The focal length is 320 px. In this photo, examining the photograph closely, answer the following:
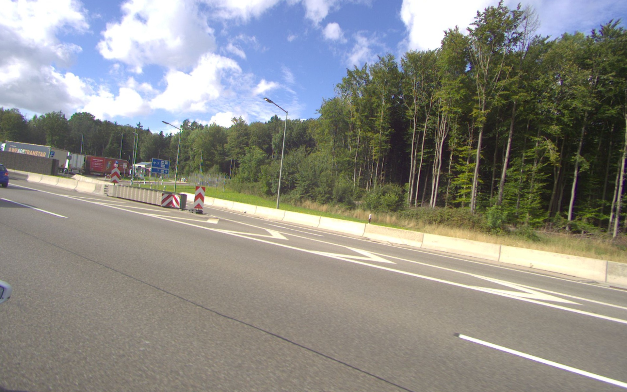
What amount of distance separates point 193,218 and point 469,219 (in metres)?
24.6

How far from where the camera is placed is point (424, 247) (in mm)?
16323

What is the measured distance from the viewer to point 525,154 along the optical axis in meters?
48.2

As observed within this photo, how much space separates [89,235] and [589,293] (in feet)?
44.7

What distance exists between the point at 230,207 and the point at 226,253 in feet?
70.3

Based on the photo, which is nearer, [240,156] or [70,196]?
[70,196]

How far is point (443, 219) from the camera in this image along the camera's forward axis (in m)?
30.9

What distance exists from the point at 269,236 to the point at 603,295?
35.3 feet

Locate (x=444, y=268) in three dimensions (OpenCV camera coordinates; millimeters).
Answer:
(4112, 1949, 10224)

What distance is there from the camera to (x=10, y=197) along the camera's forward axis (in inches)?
573

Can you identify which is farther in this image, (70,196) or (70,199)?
(70,196)

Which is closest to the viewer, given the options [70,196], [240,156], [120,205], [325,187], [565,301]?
[565,301]

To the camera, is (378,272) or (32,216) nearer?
(378,272)

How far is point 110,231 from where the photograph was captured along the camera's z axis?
9038 mm

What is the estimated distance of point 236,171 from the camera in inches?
2244

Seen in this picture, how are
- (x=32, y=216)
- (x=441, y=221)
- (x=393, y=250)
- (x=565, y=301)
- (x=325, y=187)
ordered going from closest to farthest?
(x=565, y=301), (x=32, y=216), (x=393, y=250), (x=441, y=221), (x=325, y=187)

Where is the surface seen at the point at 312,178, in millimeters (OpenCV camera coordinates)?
(-438, -3691, 46659)

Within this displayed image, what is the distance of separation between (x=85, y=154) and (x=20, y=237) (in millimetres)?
67707

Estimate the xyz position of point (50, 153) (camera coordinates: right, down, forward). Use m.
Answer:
(-39.12, -7.30, 47.66)

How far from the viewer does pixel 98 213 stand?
42.8 feet

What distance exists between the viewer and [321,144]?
71.4 m

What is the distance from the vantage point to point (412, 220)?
32.3m

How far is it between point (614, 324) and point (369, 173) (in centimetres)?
6679
